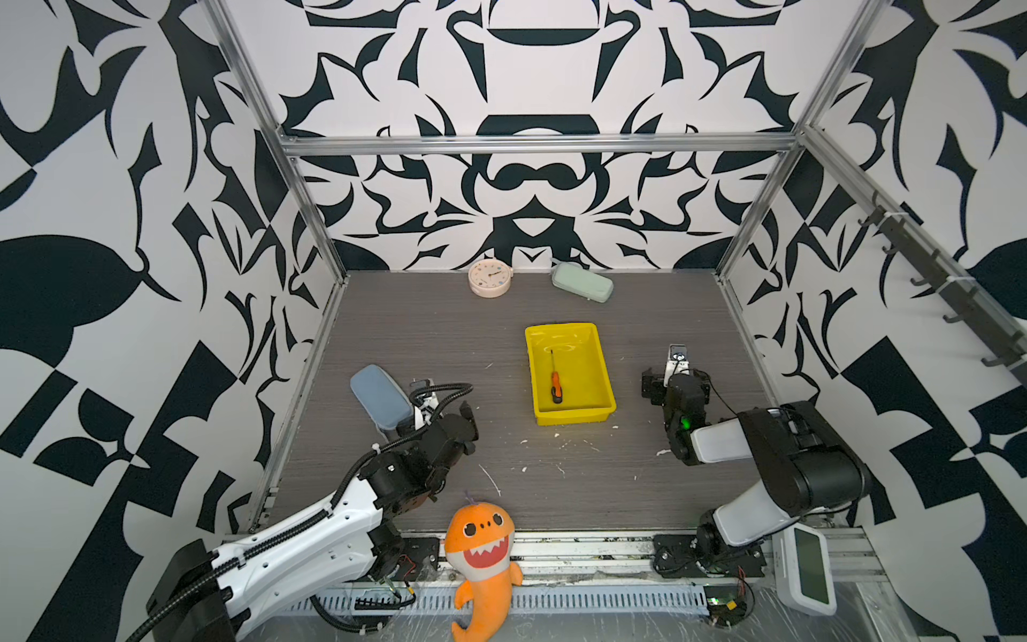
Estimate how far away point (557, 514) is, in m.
0.806
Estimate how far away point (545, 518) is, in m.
0.803
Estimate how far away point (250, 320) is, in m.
0.879
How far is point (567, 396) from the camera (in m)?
0.965
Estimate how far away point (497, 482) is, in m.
0.845
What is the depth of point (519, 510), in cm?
81.3
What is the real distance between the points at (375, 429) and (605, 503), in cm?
51.2
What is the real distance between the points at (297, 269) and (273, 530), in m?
0.752
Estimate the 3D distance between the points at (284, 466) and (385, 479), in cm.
47.4
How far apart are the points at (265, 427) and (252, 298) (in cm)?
29.3
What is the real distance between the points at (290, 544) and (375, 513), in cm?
9.7
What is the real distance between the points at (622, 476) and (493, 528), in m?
0.302
